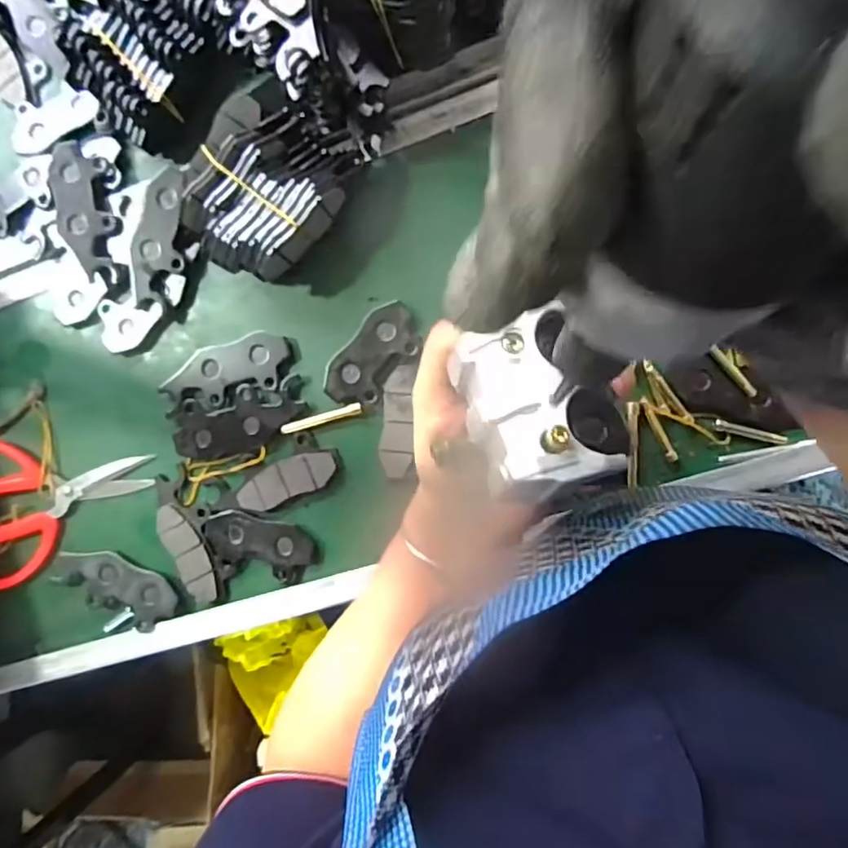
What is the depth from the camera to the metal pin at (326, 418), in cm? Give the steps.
Edges: (280, 431), (362, 407)
Real size parallel to the image plane ≈ 5.6 cm
Size in pixels = √((362 - 280)² + (431 - 407)²) = 85 px
Focal length ≈ 580 px
Depth = focal length · real size / size in pixels = 580 · 5.6 / 85 = 38.2 cm
